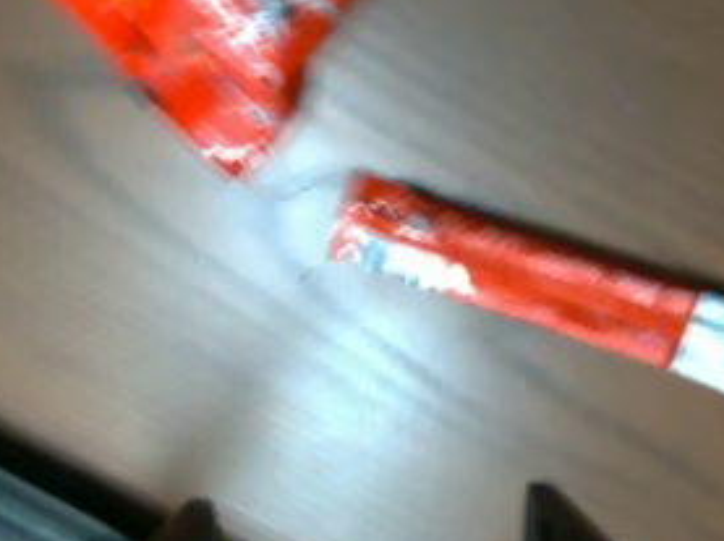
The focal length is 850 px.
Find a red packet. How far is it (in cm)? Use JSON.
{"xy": [714, 335], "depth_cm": 28.4}
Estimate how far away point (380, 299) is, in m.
0.316
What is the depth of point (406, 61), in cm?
28.1
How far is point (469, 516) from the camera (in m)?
0.342
